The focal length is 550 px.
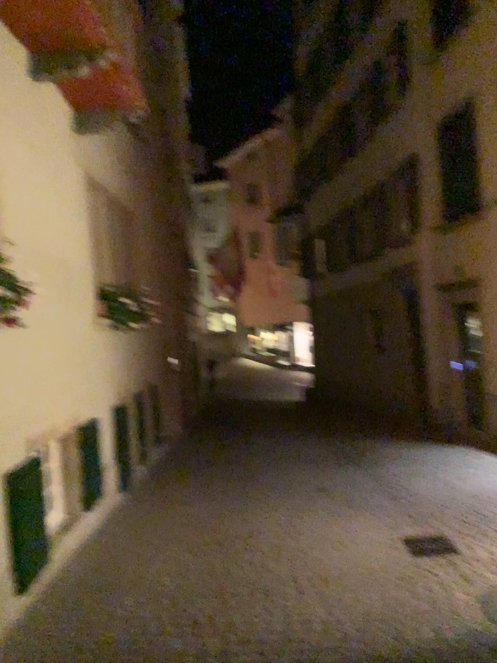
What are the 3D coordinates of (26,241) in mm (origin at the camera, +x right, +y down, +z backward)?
(-1596, -601, -3992)

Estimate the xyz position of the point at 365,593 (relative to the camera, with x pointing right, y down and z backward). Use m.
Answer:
(0.83, 1.89, -3.89)

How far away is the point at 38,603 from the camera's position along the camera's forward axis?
394 cm

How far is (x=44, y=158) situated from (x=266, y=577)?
3.69 m

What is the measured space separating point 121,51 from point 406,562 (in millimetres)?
4716

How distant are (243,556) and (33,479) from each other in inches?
76.7

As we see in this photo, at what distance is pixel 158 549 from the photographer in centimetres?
500

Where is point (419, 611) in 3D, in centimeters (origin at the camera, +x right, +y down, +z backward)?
(111, 186, -359)

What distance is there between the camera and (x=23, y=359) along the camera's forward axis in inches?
150

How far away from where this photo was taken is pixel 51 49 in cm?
426

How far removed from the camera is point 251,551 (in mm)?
4824

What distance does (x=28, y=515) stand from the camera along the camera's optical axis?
366cm

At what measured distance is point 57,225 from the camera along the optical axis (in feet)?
14.9

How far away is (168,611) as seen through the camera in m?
3.73

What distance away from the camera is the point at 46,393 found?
4309mm
